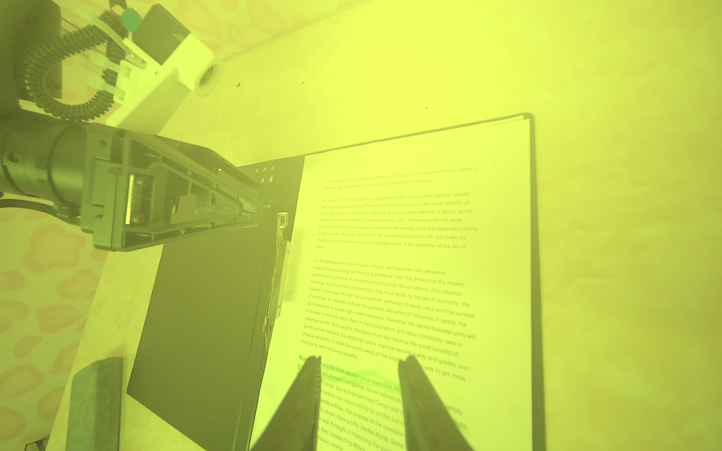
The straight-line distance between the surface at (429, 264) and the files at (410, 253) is 1.8 centimetres.
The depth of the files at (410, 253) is 20.9 centimetres.
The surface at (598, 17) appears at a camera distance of 18.1 centimetres.
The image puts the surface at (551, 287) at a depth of 16.1 centimetres.
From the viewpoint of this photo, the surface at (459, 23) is 23.5 centimetres away.
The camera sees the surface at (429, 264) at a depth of 20.0 centimetres.
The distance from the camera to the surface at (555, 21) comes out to 19.5 centimetres.
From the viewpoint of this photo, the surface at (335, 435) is 20.4 centimetres away.
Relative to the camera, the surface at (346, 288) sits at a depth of 22.9 centimetres.
